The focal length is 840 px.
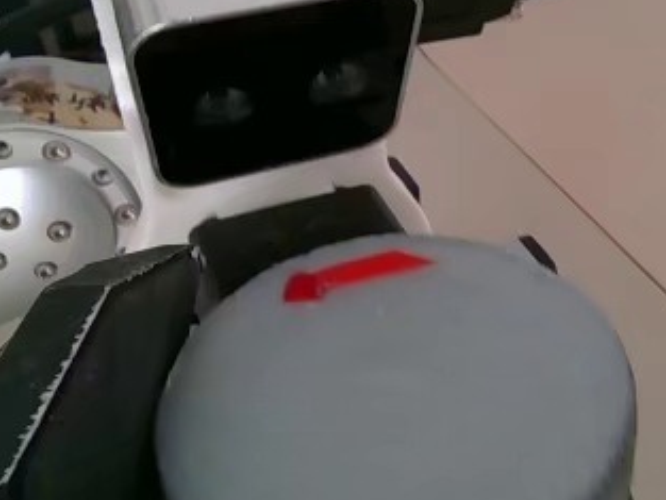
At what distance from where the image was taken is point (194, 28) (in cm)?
11.3

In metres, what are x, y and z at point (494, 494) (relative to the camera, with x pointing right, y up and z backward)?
(0.014, -0.022, -0.074)

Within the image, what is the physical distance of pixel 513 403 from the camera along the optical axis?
0.271 ft

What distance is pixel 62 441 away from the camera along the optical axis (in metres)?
0.066

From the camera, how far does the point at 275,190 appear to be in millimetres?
151

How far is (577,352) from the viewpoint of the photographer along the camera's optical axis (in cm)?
8.8

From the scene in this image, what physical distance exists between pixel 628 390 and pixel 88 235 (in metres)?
0.174

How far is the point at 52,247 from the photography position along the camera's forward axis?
22.6 cm

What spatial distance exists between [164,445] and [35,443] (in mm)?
24

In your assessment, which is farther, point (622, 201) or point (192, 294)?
point (622, 201)

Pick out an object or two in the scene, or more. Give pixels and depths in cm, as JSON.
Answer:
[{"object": "grey lid", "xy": [394, 409], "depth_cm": 8.4}]

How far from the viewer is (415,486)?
76 mm

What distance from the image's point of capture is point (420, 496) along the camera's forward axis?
0.245 ft

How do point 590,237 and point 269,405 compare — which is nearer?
point 269,405

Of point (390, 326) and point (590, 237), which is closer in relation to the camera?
point (390, 326)

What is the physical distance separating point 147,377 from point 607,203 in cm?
43.9

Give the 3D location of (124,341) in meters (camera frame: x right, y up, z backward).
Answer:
(-0.018, -0.008, -0.076)
